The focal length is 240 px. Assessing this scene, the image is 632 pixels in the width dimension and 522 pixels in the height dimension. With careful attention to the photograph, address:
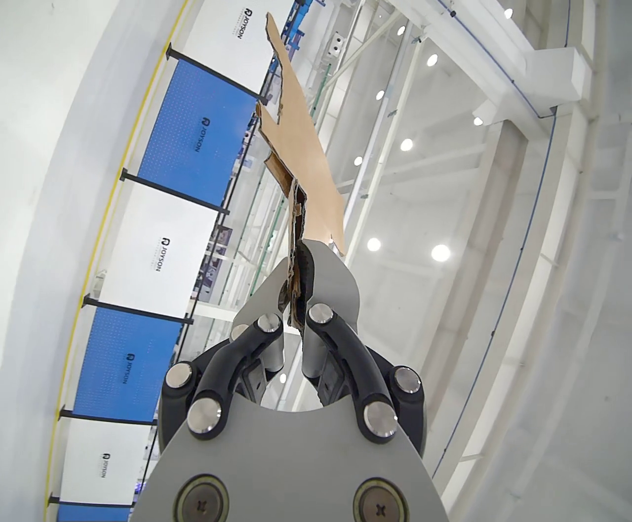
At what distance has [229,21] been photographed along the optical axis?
2.54 meters

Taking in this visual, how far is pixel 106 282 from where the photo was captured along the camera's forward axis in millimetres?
2631

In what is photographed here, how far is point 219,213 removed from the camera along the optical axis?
3003 millimetres

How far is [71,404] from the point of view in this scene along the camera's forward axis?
257.1 cm

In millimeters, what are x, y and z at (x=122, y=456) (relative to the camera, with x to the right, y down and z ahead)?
(-2155, 2420, 2734)

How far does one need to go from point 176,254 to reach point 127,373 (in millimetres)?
1488

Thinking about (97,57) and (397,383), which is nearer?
(397,383)

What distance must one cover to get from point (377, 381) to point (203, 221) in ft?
10.24

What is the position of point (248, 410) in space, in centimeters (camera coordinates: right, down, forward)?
(-1.4, 4.0, 6.1)

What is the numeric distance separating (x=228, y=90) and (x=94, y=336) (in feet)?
10.48

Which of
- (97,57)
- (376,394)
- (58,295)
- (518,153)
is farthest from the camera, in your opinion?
(518,153)

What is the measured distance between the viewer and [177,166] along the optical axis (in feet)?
8.95

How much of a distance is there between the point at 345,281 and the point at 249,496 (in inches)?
3.00

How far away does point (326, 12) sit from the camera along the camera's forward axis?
421.8cm

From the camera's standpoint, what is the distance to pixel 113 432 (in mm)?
2669

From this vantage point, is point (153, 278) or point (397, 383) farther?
point (153, 278)

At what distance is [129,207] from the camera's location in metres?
2.62

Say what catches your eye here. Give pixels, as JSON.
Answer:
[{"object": "carton", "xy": [301, 163]}]
